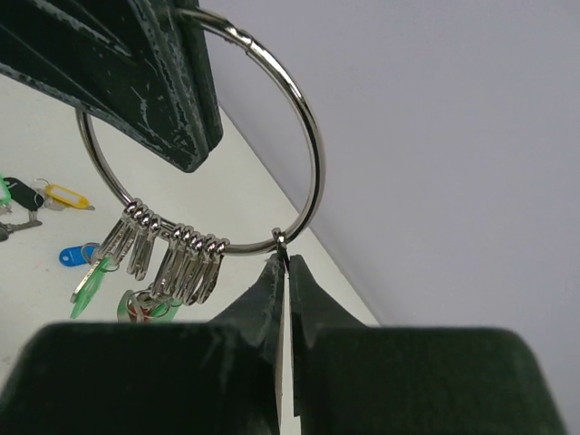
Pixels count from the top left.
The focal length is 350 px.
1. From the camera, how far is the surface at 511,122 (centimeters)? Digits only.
52.4
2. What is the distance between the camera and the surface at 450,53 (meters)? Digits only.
0.541
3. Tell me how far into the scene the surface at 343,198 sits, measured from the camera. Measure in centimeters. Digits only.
69.7
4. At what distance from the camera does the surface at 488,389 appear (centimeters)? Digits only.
3.1
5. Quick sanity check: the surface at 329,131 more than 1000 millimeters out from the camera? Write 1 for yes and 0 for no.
0
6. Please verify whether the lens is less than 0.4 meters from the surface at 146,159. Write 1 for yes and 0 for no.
0
